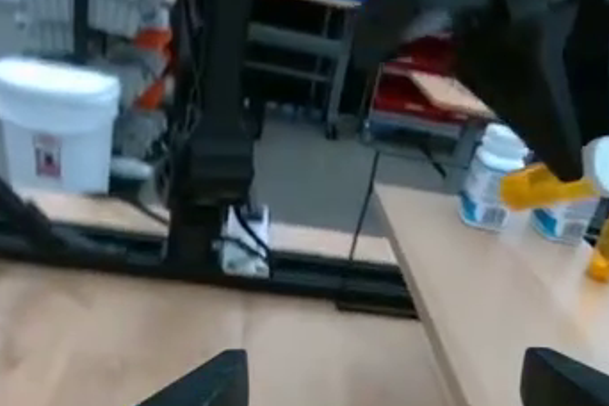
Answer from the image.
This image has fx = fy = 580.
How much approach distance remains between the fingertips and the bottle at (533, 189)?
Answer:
191 mm.
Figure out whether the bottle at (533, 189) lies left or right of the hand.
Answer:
Right.
